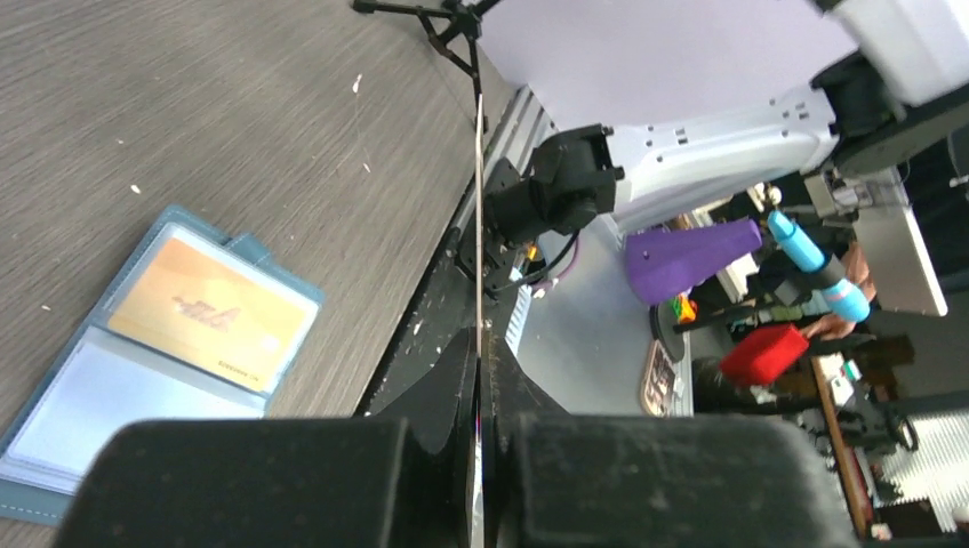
is the card holder at pixel (152, 341) right of your jaws? Yes or no?
no
Suppose the gripper doesn't move. Would the orange credit card need to move left to come in line with it? Yes or no?
no
